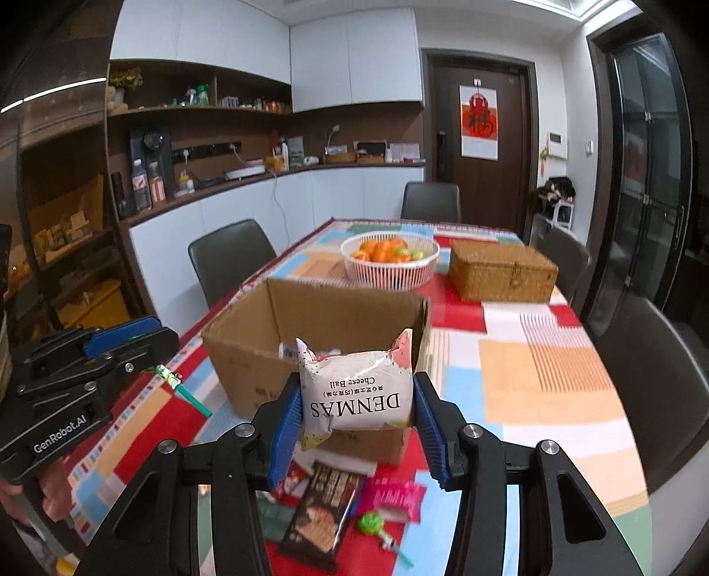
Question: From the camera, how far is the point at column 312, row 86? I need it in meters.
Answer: 1.578 m

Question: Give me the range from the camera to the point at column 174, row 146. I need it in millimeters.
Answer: 1131 mm

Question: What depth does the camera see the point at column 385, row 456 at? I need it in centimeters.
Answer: 26.5 cm

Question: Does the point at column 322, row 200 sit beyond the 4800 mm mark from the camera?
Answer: no

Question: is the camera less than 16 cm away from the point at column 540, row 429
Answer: no

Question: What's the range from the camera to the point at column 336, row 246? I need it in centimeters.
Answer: 93.7 cm

